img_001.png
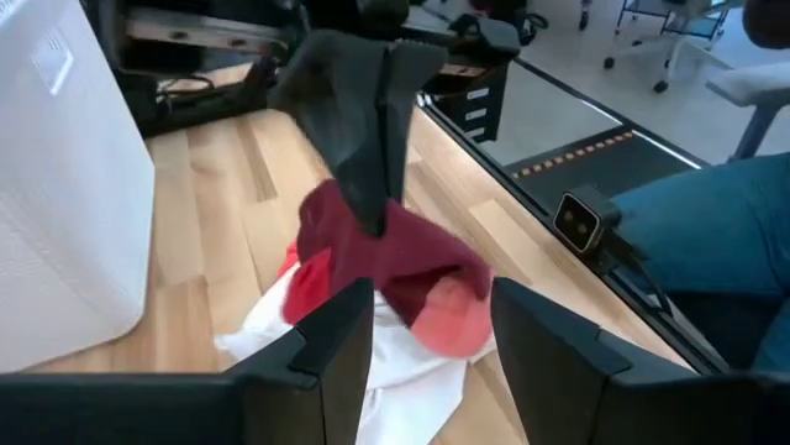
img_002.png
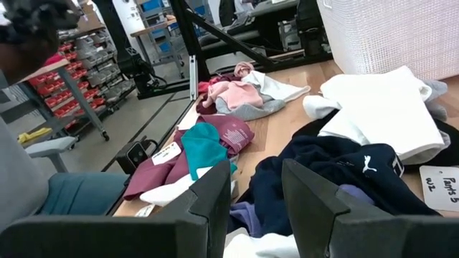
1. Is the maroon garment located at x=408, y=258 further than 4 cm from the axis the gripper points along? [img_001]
no
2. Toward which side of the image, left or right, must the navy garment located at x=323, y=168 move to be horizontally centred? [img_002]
left
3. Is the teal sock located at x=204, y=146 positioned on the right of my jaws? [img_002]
no
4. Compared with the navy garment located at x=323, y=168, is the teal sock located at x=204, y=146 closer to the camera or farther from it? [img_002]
farther
